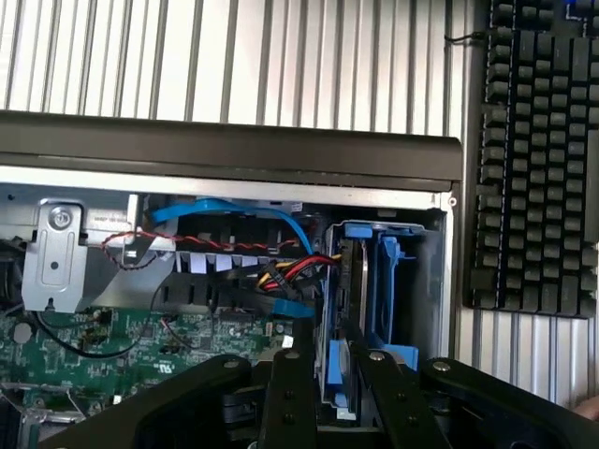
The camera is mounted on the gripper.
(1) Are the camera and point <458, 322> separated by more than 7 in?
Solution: yes
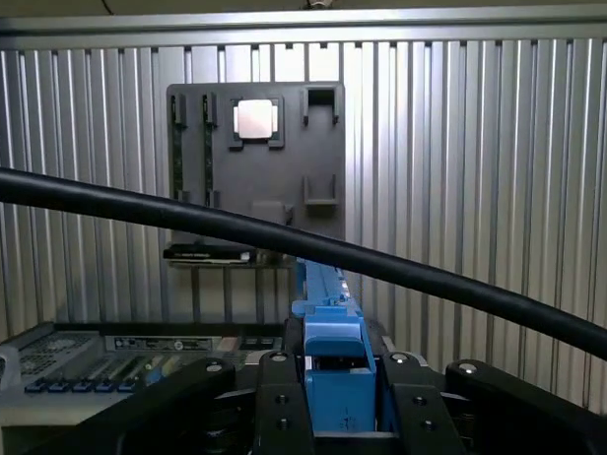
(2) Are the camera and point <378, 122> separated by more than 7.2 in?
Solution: yes
